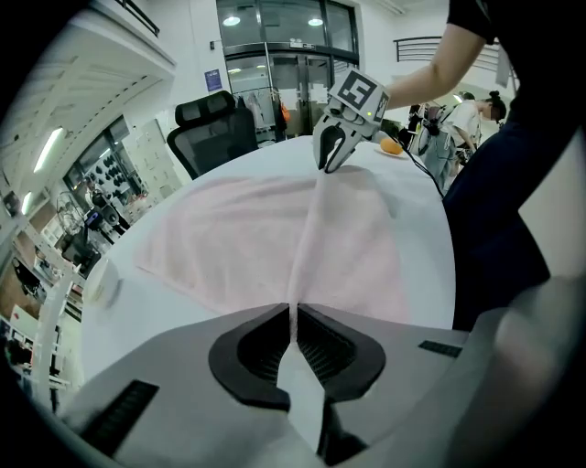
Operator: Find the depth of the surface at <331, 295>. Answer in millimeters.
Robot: 131
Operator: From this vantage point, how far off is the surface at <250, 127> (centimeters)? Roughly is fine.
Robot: 71
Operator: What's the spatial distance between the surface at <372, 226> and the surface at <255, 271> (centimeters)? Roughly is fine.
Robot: 16
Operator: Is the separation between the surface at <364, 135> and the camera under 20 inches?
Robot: Yes.
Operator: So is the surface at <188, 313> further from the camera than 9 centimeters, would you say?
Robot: Yes.
